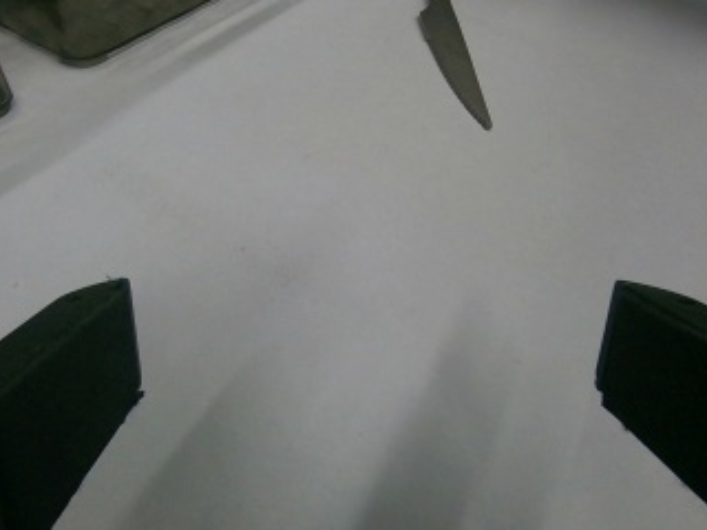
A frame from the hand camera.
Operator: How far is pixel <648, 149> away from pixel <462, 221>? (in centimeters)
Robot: 11.5 cm
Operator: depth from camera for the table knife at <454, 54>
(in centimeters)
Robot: 24.4 cm
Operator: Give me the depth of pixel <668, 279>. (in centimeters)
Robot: 17.6 cm
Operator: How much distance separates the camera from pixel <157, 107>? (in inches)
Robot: 7.1 in
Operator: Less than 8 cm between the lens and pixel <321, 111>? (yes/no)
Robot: no
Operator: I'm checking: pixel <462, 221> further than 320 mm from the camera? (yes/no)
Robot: no
